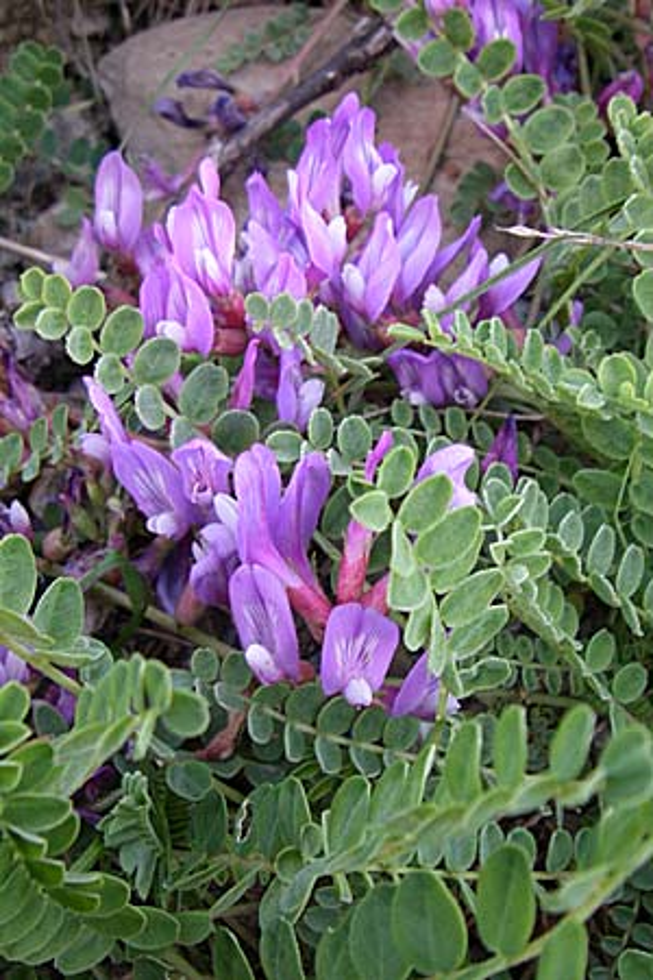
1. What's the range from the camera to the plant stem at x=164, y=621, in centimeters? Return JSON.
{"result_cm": 34.8}
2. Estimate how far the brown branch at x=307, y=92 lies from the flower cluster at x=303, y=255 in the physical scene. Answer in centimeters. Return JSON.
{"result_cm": 8.0}
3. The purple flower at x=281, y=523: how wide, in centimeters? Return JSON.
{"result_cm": 1.2}
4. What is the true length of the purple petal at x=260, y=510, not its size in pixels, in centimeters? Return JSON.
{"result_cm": 1.8}
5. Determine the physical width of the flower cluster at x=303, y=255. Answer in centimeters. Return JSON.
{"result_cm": 6.6}
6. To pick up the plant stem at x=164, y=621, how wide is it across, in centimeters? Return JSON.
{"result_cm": 0.2}
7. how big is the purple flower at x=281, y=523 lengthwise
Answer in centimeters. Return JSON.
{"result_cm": 2.4}
